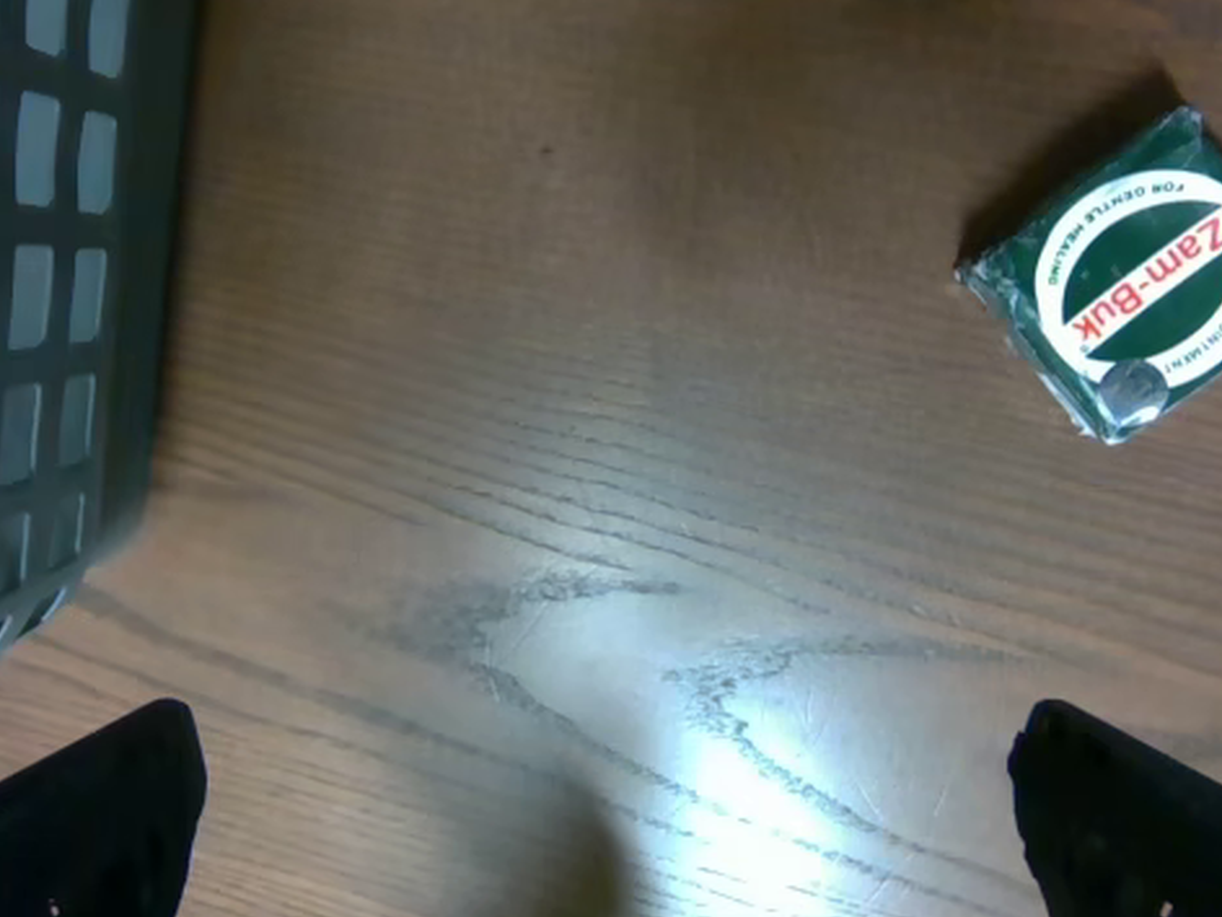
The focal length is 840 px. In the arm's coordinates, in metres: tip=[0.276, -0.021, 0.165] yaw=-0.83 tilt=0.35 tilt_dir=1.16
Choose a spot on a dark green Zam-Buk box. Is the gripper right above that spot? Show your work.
Dark green Zam-Buk box: at (1153, 275)
Going straight down, the gripper lands at: (676, 482)
Gap right in the picture ≈ 0.124 m
Gap up in the picture ≈ 0.064 m
Picture right, in the arm's axes = (cos(yaw), sin(yaw)) = (cos(-0.83), sin(-0.83)) = (0.675, -0.738)
Picture up, in the arm's axes = (-sin(yaw), cos(yaw)) = (0.738, 0.675)
Move = gap right · picture right + gap up · picture up = 0.124 · (0.675, -0.738) + 0.064 · (0.738, 0.675) = (0.131, -0.048) m
New position = tip + move = (0.276, -0.021) + (0.131, -0.048) = (0.407, -0.069) m
Distance to move = √(0.131² + (-0.048)²) = 0.140 m
Lined up (within 0.02 m)? 0.140 ≥ 0.02, so no
